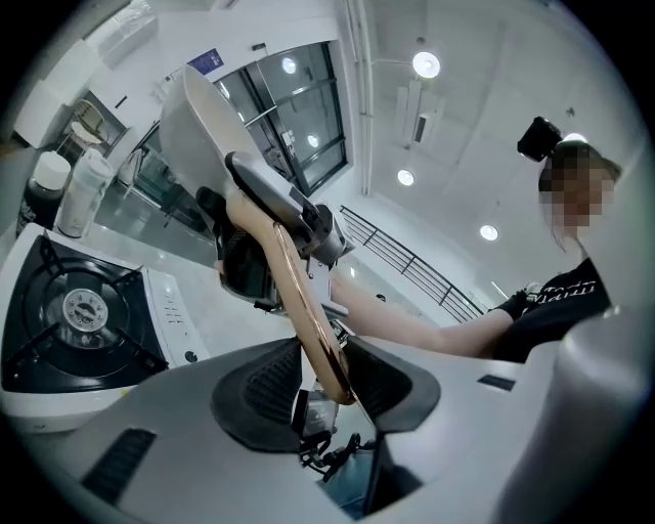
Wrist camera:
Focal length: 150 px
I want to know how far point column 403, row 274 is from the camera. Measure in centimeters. About 414.9cm
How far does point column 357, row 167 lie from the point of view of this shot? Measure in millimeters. About 4390mm
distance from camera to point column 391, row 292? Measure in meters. About 4.220m
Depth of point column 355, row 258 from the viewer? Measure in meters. About 4.621m
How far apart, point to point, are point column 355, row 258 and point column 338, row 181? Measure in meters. About 2.343m
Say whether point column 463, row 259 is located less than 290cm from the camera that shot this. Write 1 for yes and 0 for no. 0
